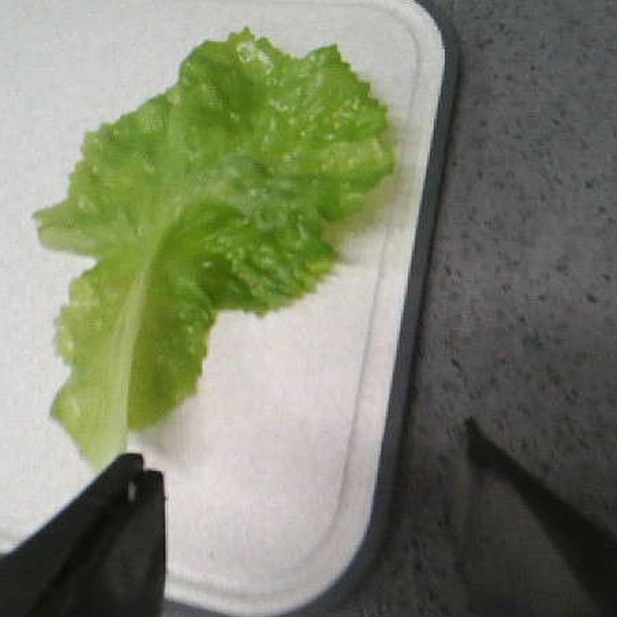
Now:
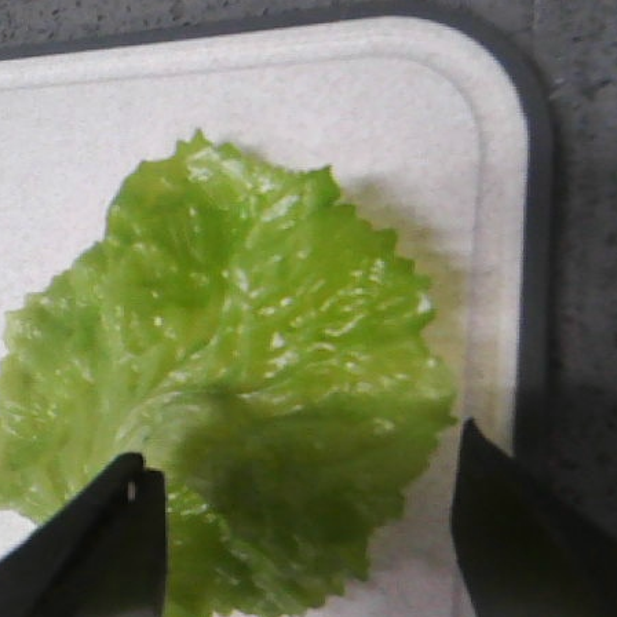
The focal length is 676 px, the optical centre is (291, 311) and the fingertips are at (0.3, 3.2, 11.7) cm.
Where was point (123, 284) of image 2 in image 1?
[189, 106]
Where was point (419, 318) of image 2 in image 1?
[380, 127]
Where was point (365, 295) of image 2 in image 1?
[348, 117]
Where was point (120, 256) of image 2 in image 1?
[188, 91]
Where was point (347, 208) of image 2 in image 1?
[345, 65]
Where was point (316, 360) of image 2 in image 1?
[314, 151]
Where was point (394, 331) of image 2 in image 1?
[364, 134]
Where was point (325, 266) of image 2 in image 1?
[326, 98]
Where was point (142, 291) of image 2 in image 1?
[200, 113]
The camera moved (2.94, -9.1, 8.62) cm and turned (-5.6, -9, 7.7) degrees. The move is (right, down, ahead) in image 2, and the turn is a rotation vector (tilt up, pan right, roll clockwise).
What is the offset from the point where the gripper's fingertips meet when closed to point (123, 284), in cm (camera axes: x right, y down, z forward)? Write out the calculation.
Same point in image 1: (189, 106)
Lens distortion: small
Corrected for the turn = (189, 106) rotated by (5.6, 9, -7.7) degrees = (263, 44)
Parallax in y = 44 − 284 = -240 px
Pixels from centre = 44 − 311 = -267 px
Depth = (focal length × move down − pixels from centre × move ahead) ÷ parallax = (676 × (-9.1) − (-267) × 8.62) ÷ (-240) = (-6151.6 − (-2301.54)) ÷ (-240) = -3850.06 ÷ (-240) = 16.0 cm
Right of the camera = (x − centre x) × depth ÷ focal length = (123 − 291) × 16.0 ÷ 676 = -4.0 cm
Down from the camera = (y − centre y) × depth ÷ focal length = (284 − 311) × 16.0 ÷ 676 = -0.6 cm
Offset = (right, down, depth) − fingertips = (-4.0, -0.6, 16.0) − (0.3, 3.2, 11.7) = (-4.3, -3.8, 4.3) cm
Is that point where the fingertips would close? no
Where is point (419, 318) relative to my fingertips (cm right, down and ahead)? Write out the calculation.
Same point in image 1: (380, 127)
Lens distortion: small
Corrected for the turn = (380, 127) rotated by (5.6, 9, -7.7) degrees = (464, 28)
Parallax in y = 28 − 318 = -290 px
Pixels from centre = 28 − 311 = -283 px
Depth = (focal length × move down − pixels from centre × move ahead) ÷ parallax = (676 × (-9.1) − (-283) × 8.62) ÷ (-290) = (-6151.6 − (-2439.46)) ÷ (-290) = -3712.14 ÷ (-290) = 12.8 cm
Right of the camera = (x − centre x) × depth ÷ focal length = (419 − 291) × 12.8 ÷ 676 = 2.4 cm
Down from the camera = (y − centre y) × depth ÷ focal length = (318 − 311) × 12.8 ÷ 676 = 0.1 cm
Offset = (right, down, depth) − fingertips = (2.4, 0.1, 12.8) − (0.3, 3.2, 11.7) = (2.1, -3.1, 1.1) cm
Is that point where the fingertips would close? no
